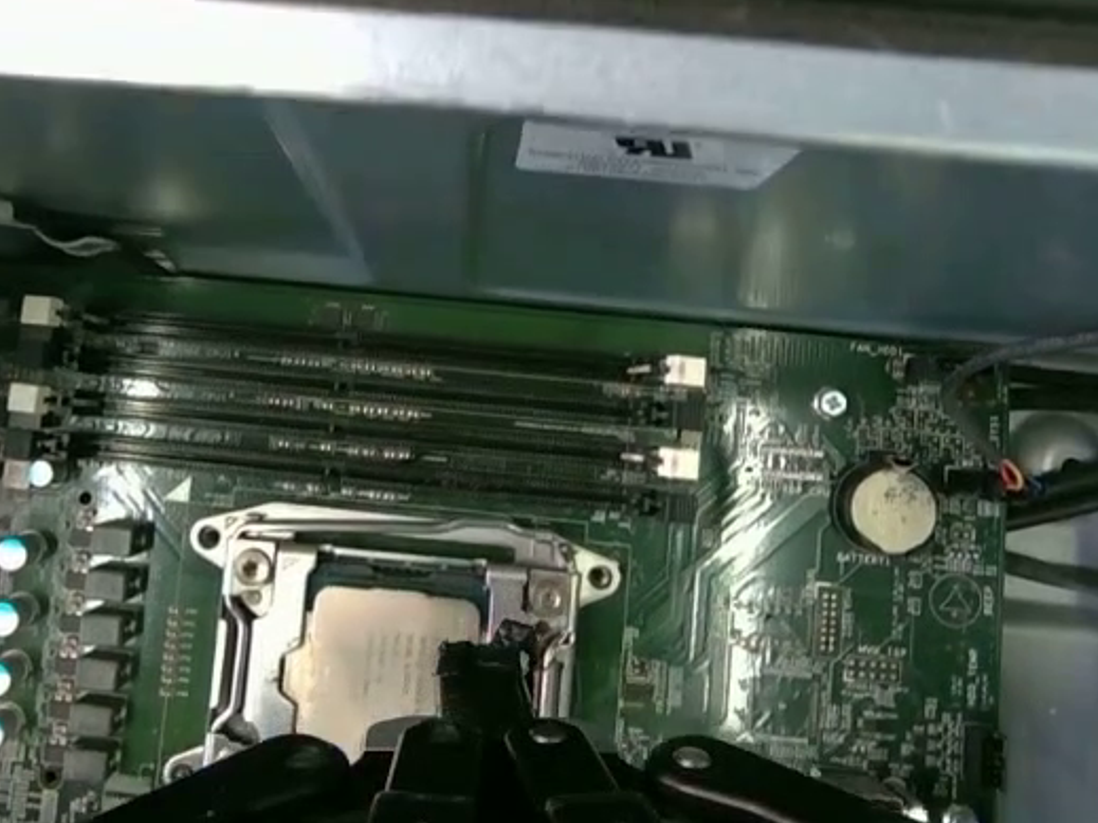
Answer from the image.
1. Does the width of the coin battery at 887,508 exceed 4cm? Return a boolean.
false
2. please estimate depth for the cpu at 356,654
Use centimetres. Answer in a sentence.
From where the picture was taken, the cpu at 356,654 is about 19.4cm away.
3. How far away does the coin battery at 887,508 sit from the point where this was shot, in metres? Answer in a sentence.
The range from the camera to the coin battery at 887,508 is 0.196m.
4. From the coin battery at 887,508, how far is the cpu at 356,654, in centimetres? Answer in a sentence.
The segment joining the coin battery at 887,508 and the cpu at 356,654 has a length of 12.9cm.
